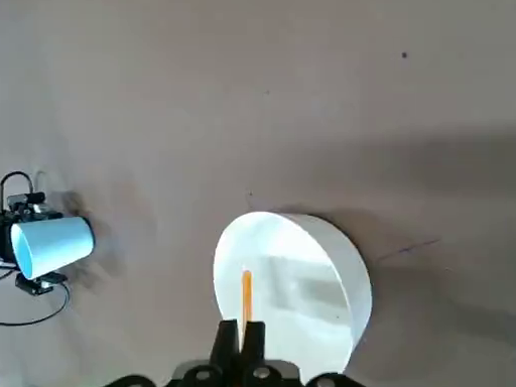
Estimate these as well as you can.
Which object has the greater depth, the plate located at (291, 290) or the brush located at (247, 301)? plate
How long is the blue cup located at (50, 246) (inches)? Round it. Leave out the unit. 4
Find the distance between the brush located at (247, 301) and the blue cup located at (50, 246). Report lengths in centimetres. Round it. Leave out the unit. 39
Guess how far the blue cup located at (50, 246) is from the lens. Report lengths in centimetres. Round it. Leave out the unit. 49
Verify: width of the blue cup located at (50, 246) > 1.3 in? yep
